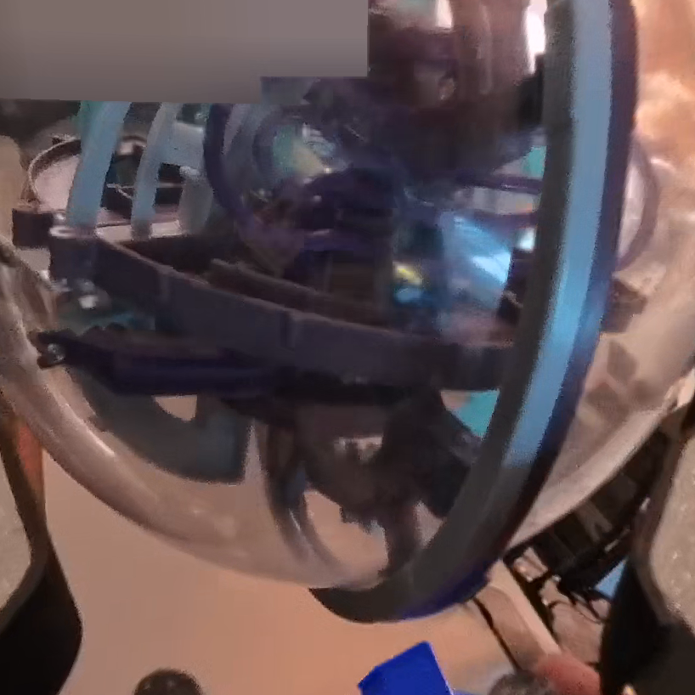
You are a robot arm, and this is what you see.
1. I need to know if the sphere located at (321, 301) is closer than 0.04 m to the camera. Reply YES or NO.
NO
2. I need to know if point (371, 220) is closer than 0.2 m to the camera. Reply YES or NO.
YES
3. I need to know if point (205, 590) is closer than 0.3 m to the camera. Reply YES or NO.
NO
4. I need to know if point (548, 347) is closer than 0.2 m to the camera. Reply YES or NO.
YES
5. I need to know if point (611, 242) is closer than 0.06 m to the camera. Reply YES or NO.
NO
